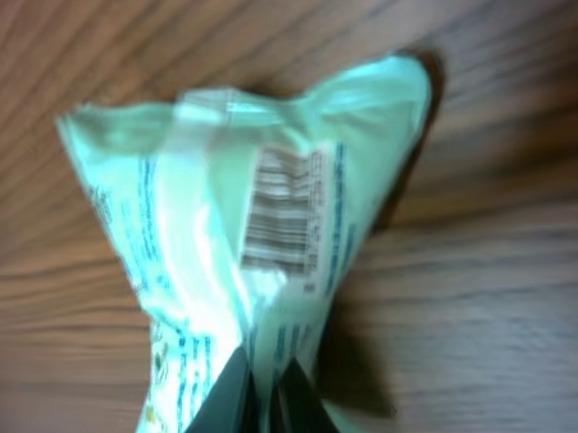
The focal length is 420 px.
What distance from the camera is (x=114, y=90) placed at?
12.7cm

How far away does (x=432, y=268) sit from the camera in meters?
0.105

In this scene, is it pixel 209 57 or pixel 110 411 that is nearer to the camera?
pixel 209 57

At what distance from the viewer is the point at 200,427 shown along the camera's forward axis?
59 millimetres

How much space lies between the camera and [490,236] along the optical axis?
96 mm

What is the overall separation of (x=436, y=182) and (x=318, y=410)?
5.7 centimetres

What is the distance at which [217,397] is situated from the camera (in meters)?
0.068

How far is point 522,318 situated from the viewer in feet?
0.327

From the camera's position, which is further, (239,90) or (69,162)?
(69,162)

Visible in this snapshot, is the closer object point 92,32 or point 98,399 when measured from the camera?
point 92,32

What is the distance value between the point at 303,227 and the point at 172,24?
0.066m

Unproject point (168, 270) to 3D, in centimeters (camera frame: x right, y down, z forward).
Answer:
(-3.1, 1.4, 10.4)

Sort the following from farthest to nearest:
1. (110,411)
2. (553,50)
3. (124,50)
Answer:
(110,411) → (124,50) → (553,50)

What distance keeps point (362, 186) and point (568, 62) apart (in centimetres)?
4.4

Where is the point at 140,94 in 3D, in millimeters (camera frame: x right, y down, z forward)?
(-45, -37, 123)

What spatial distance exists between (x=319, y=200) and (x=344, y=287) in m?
0.036

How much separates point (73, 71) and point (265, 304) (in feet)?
0.334

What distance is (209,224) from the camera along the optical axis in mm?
97

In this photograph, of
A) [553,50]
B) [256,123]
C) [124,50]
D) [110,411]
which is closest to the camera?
[553,50]

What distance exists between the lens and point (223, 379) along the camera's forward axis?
0.246ft

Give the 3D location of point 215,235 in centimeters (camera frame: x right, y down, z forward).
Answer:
(-1.7, 0.4, 9.7)

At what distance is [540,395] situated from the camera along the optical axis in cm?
10.5

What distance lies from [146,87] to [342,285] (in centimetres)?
8.2
